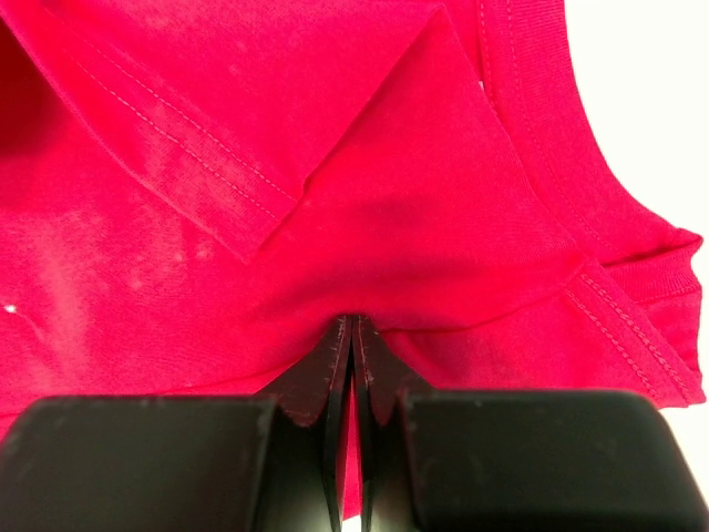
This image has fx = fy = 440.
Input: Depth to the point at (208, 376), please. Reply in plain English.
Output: Relative to the camera, the point at (208, 376) sits at a depth of 15.1cm.
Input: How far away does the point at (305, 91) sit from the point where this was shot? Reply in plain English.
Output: The distance from the camera to the point at (305, 91) is 12.6cm.
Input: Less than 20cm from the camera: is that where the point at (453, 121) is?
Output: Yes.
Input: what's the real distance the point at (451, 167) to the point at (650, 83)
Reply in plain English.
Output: distance from the point at (451, 167) to the point at (650, 83) is roughly 7.1cm
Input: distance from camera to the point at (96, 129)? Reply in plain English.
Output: The point at (96, 129) is at a depth of 12.0cm.
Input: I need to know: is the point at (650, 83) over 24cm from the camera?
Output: No.
